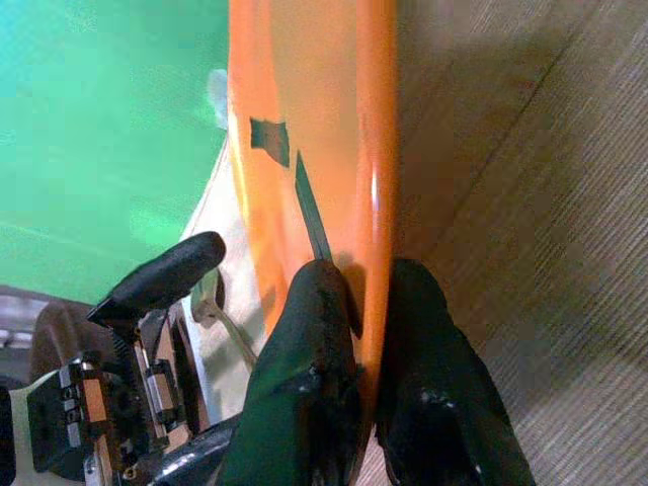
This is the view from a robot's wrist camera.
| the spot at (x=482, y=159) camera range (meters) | 0.129 |
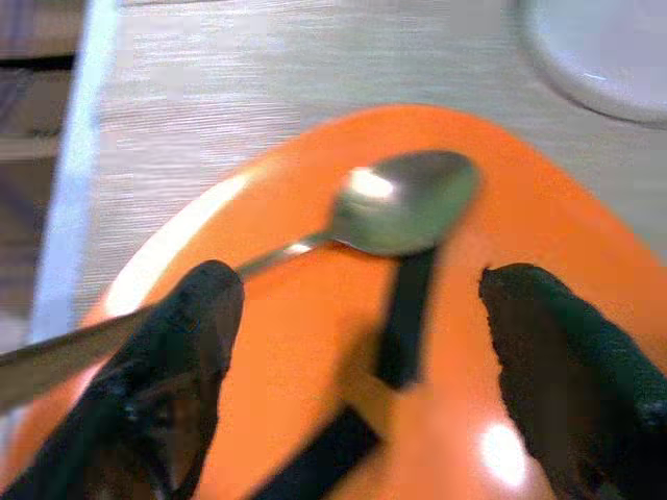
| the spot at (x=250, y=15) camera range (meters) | 0.224 |
